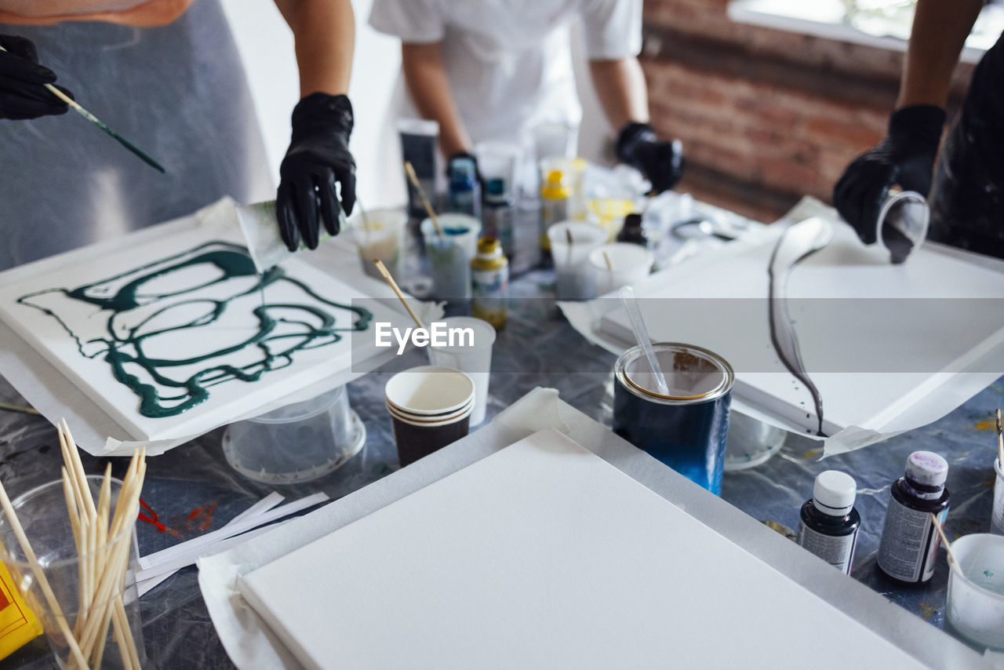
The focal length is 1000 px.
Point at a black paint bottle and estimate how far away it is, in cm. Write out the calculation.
Pixel: (914, 519)
Edge pixels: (900, 580), (929, 451)
Apparent size = √((929 - 900)² + (580 - 451)²) = 132 px
True size ≈ 9.8 cm
Distance from the camera = focal length × true size / apparent size = 1000 × 9.8 / 132 = 74.2 cm
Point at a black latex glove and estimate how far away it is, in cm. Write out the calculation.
Pixel: (315, 170)
Edge pixels: (293, 250), (329, 96)
Apparent size = √((329 - 293)² + (250 - 96)²) = 158 px
True size ≈ 16.3 cm
Distance from the camera = focal length × true size / apparent size = 1000 × 16.3 / 158 = 103.2 cm
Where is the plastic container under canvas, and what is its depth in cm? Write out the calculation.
Pixel: (296, 440)
Edge pixels: (227, 458), (361, 423)
Apparent size = √((361 - 227)² + (458 - 423)²) = 138 px
True size ≈ 12.3 cm
Distance from the camera = focal length × true size / apparent size = 1000 × 12.3 / 138 = 89.1 cm
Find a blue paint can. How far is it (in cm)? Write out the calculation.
Pixel: (676, 411)
Edge pixels: (640, 347), (720, 493)
Apparent size = √((720 - 640)² + (493 - 347)²) = 166 px
True size ≈ 13.3 cm
Distance from the camera = focal length × true size / apparent size = 1000 × 13.3 / 166 = 80.1 cm
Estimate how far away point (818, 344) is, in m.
0.972
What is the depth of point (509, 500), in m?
0.764
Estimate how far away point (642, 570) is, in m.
0.707
